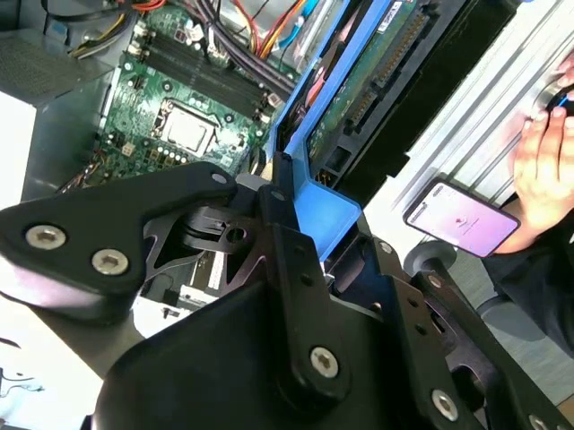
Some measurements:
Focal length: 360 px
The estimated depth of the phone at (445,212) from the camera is 49.0 cm.
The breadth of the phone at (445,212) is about 7.6 cm.
